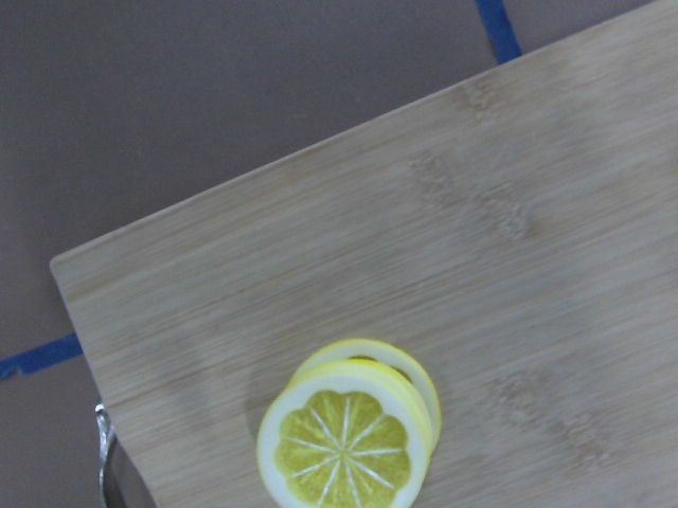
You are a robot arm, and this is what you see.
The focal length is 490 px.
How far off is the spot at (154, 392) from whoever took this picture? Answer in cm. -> 20.7
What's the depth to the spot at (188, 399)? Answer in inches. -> 8.1
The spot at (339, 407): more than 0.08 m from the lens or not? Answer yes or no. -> yes
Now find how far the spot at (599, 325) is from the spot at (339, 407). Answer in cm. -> 10.9
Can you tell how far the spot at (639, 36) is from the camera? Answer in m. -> 0.192
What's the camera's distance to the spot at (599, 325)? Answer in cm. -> 19.6
